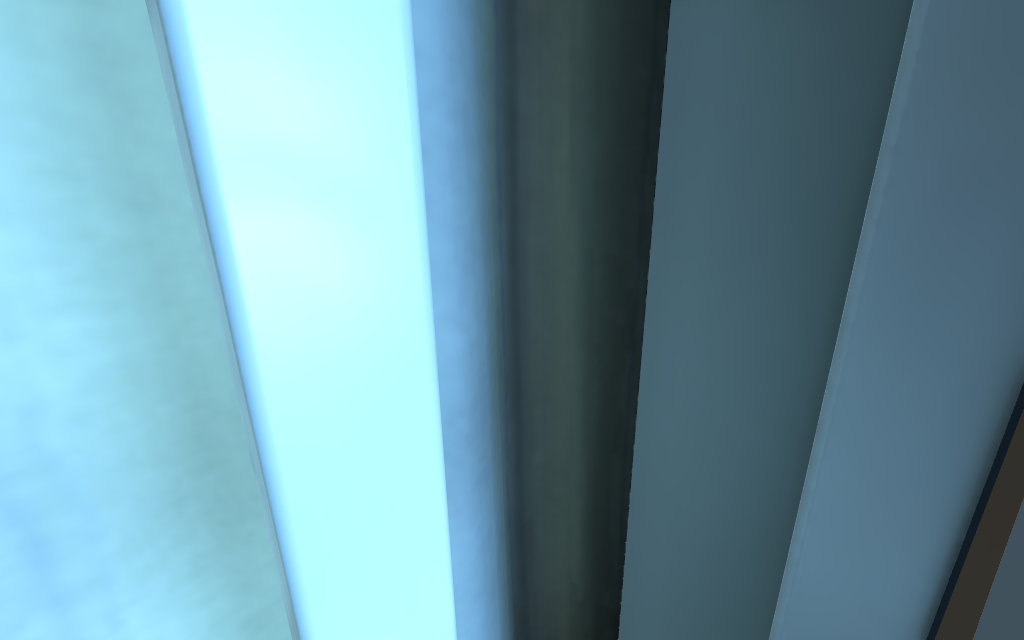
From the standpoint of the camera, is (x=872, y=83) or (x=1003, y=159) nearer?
(x=1003, y=159)

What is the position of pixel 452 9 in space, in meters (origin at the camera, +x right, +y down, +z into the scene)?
(-0.025, -0.128, 0.175)

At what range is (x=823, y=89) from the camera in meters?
0.13

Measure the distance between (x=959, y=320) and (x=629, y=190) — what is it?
23.9 centimetres

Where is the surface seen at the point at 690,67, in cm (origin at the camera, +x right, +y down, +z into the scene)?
(6.7, -9.5, 16.0)

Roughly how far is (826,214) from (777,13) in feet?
0.22

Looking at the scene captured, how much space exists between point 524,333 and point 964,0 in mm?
257

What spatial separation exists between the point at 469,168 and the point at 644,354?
4.78 inches

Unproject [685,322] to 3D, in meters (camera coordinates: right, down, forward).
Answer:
(0.075, 0.001, 0.183)

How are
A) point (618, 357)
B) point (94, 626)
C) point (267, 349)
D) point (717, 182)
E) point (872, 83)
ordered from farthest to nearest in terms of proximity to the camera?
1. point (618, 357)
2. point (94, 626)
3. point (717, 182)
4. point (872, 83)
5. point (267, 349)

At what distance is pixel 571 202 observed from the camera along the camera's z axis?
0.923 feet

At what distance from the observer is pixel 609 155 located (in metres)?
0.28

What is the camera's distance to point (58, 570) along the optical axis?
16.9 cm

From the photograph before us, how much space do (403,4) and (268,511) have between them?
0.09 meters

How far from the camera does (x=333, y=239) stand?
2.52 inches

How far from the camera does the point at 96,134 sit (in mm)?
155

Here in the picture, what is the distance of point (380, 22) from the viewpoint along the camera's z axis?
0.06m

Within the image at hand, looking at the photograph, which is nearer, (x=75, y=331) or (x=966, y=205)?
(x=966, y=205)

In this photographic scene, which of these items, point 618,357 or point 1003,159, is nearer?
point 1003,159

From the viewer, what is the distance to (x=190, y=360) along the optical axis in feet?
0.62

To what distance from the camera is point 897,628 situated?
0.10 m

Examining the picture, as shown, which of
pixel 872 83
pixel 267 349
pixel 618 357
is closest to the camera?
pixel 267 349

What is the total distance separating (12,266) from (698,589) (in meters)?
0.31
